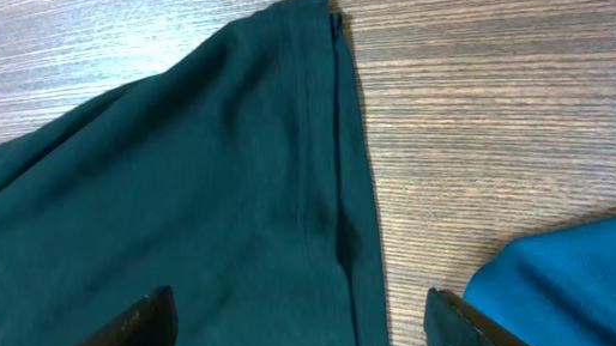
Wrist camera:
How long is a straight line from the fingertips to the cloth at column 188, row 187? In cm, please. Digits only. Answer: 13.8
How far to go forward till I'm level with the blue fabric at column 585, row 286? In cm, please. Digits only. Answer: 4.1
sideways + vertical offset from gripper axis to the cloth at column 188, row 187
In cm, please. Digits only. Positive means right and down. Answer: -6.7, 3.0
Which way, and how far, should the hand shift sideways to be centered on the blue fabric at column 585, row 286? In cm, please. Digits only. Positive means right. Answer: 10.3
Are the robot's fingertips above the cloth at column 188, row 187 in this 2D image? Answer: no
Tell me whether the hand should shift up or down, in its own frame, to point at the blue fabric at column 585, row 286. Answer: down
